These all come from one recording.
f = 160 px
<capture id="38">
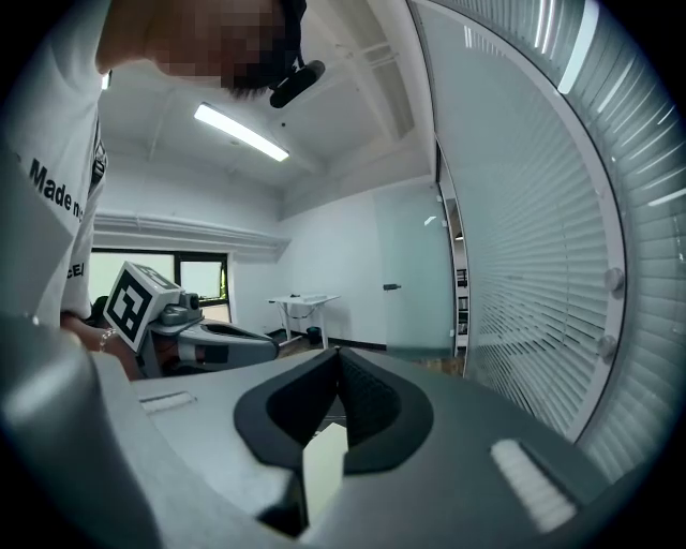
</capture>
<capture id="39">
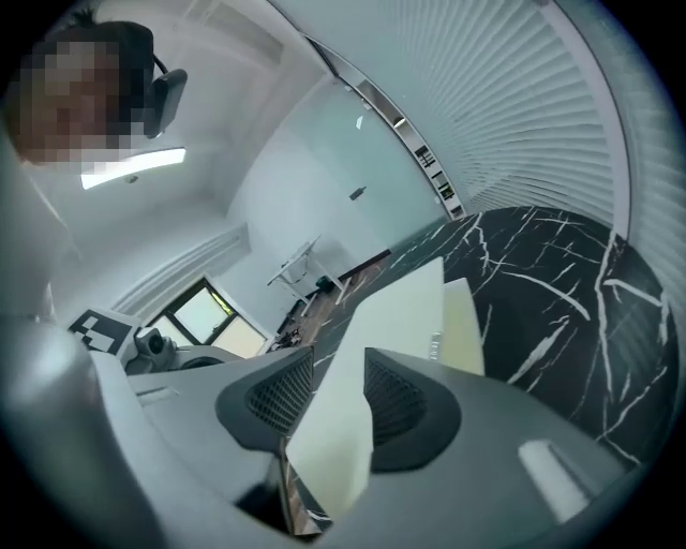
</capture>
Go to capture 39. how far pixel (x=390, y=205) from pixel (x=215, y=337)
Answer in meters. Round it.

Approximately 3.3 m

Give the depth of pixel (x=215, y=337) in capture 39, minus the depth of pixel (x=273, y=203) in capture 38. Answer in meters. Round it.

-1.1 m

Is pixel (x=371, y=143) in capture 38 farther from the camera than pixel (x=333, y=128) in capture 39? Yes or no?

Yes

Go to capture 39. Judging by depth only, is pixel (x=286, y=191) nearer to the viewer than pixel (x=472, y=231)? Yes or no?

No

